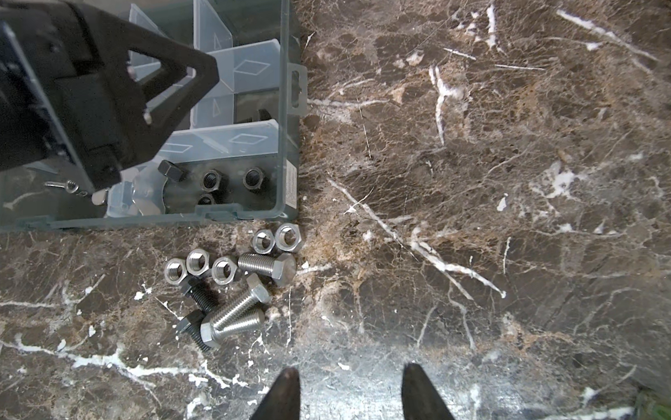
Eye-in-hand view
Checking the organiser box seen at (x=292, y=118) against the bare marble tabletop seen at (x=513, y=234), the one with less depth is the bare marble tabletop.
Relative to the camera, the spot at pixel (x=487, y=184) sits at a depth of 225 millimetres.
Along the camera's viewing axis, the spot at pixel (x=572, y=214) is 205 millimetres out.
